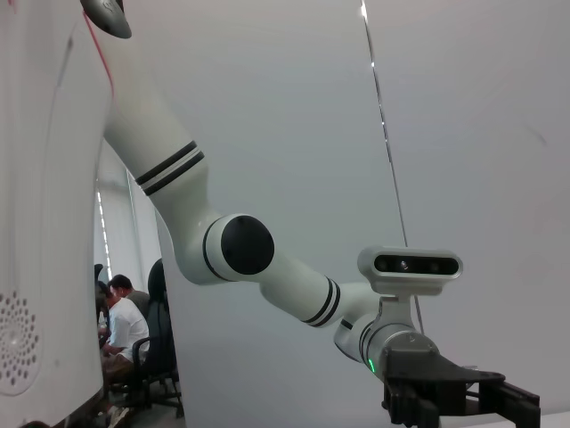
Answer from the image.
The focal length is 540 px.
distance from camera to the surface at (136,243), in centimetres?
Depth: 377.0 centimetres.

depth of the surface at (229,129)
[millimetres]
Around 899 millimetres.

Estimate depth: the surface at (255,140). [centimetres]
The depth is 89.9 centimetres.

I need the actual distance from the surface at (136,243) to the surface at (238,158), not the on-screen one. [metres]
Looks like 3.054 metres.

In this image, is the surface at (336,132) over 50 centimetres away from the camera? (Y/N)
Y

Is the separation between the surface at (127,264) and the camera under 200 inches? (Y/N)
Y

